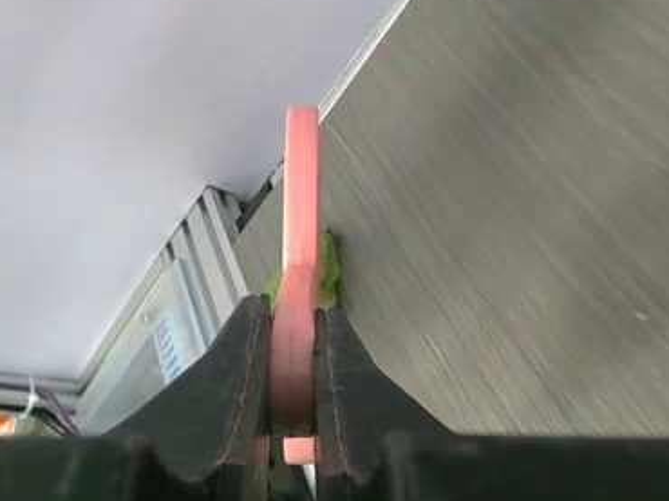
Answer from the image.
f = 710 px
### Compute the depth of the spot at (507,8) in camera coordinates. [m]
Around 0.404 m.

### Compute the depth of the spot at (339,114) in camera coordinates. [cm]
It's about 50.4 cm away.

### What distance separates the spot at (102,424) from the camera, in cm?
It's about 68.4 cm away.

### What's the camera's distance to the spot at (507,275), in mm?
Estimated at 368 mm.

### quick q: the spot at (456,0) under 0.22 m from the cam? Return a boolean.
false

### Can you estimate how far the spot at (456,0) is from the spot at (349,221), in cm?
It's about 15.4 cm.

